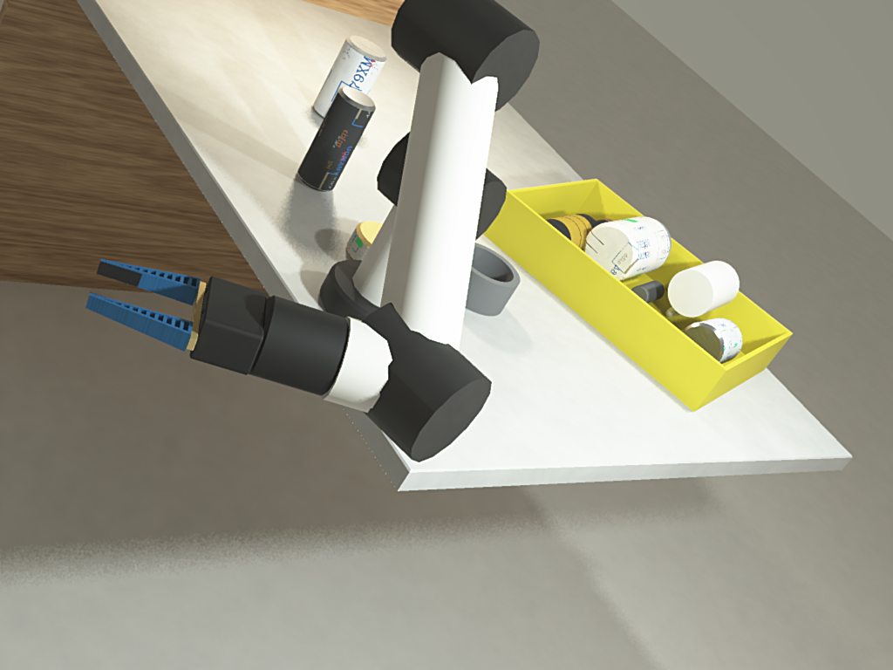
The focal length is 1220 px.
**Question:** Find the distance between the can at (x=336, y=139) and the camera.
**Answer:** 1.57 m

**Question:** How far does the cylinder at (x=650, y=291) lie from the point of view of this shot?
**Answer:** 1.83 m

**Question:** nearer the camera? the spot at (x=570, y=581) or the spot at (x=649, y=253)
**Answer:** the spot at (x=649, y=253)

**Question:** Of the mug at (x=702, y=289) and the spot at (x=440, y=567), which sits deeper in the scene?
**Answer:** the spot at (x=440, y=567)

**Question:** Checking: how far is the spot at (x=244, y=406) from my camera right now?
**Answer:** 2.36 m

